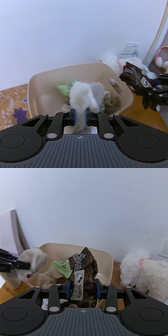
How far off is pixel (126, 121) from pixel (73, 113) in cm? Somewhere around 6.7 cm.
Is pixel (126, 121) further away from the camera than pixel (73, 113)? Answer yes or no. No.
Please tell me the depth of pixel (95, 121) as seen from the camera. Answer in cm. 8.7 cm, roughly.
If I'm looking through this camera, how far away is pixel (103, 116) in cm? Close to 8.5 cm.
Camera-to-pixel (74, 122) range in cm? Pixel (74, 122) sits about 9.0 cm away.
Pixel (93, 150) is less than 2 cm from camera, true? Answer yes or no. No.
